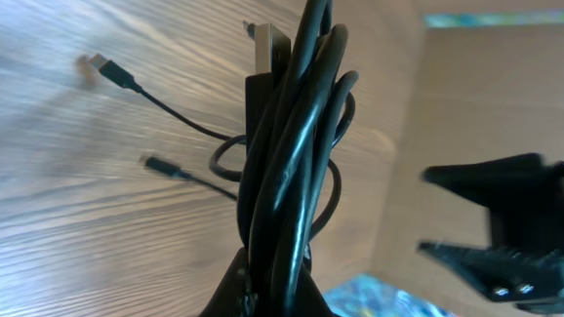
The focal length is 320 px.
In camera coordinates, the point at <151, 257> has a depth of 378 millimeters.
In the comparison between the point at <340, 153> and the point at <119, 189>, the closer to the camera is the point at <119, 189>.
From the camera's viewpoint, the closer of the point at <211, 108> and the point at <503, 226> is the point at <503, 226>.
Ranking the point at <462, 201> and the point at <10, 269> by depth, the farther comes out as the point at <462, 201>.
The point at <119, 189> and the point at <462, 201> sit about 900 millimeters from each other.
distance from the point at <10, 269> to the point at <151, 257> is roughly 138 millimeters
